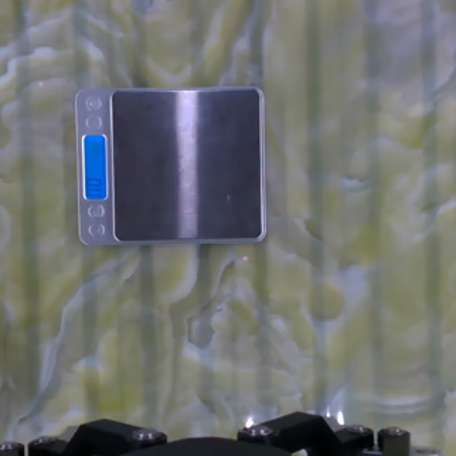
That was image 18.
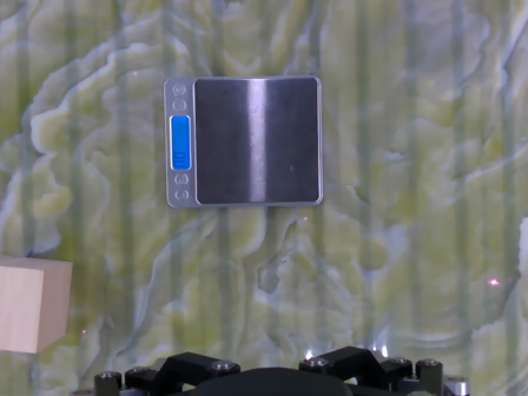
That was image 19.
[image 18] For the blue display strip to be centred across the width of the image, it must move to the right.
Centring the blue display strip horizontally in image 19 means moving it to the right.
